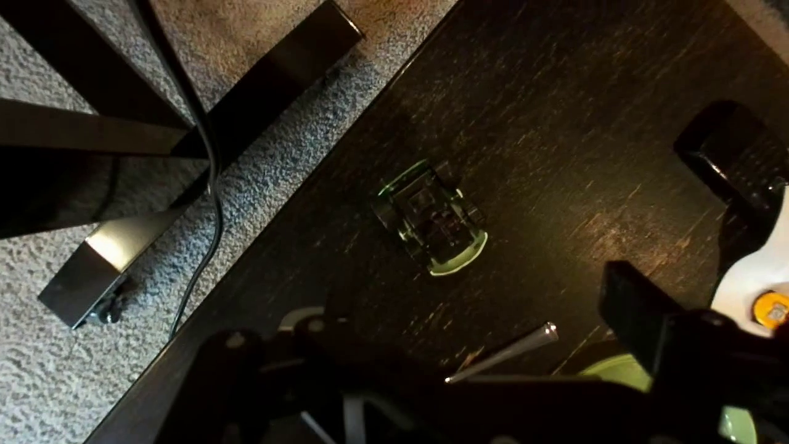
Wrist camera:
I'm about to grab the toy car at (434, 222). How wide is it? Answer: 6.0 cm
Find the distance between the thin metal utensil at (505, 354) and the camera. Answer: 38.8 cm
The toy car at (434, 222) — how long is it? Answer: 9.0 cm
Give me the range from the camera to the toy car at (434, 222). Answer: 35.1 cm
